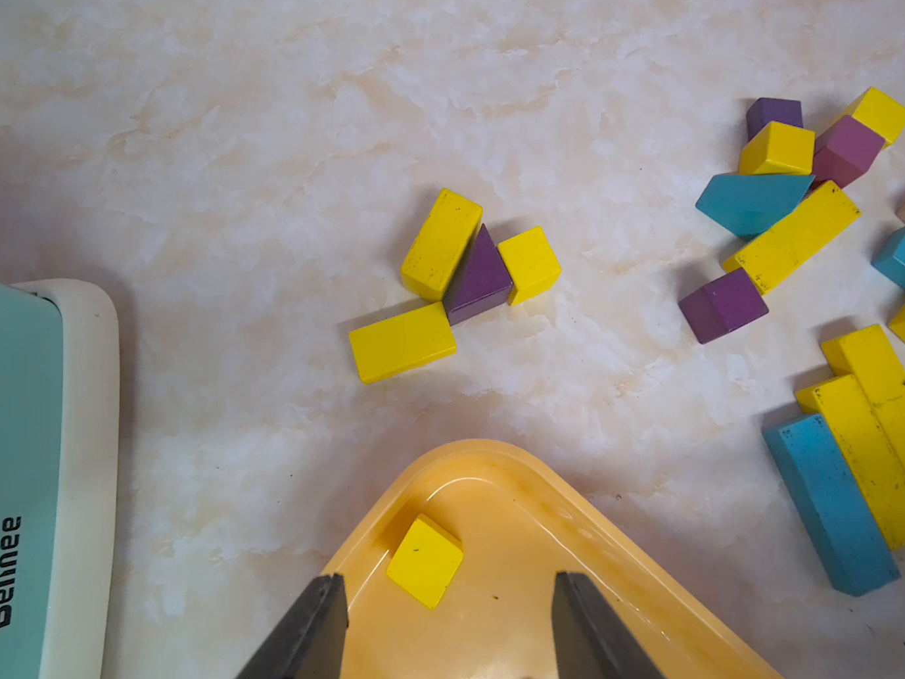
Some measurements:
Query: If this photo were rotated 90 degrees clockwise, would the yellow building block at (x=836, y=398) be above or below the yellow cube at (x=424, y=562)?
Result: below
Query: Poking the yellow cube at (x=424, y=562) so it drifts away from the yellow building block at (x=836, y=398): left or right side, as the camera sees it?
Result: right
